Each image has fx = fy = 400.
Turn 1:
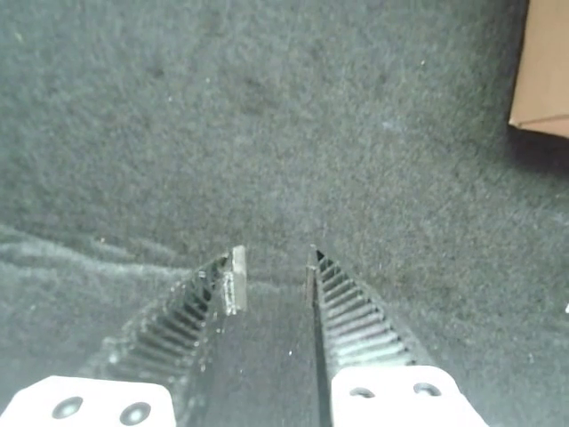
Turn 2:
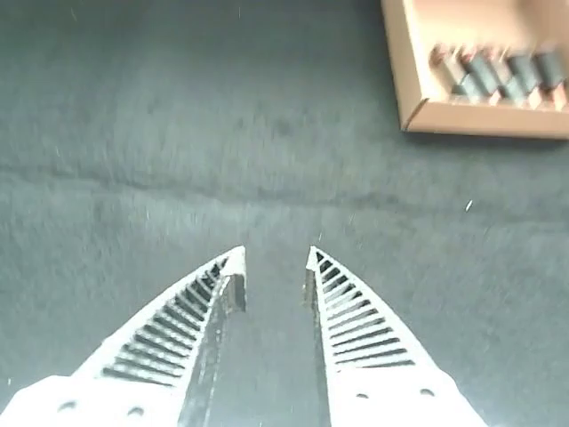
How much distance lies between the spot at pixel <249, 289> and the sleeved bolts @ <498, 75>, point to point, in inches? 10.3 inches
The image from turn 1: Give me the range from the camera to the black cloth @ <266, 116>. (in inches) 4.9 inches
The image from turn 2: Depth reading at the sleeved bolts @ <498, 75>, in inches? 12.9 inches
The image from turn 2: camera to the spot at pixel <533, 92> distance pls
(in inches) 13.0 inches
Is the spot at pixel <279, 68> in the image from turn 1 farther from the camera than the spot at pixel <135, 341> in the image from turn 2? yes
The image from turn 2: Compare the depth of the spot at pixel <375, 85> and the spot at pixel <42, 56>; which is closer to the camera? the spot at pixel <42, 56>
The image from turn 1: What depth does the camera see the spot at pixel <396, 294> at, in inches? 5.3 inches
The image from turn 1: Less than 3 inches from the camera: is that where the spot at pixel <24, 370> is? no
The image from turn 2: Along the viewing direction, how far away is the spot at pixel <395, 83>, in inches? 12.9 inches
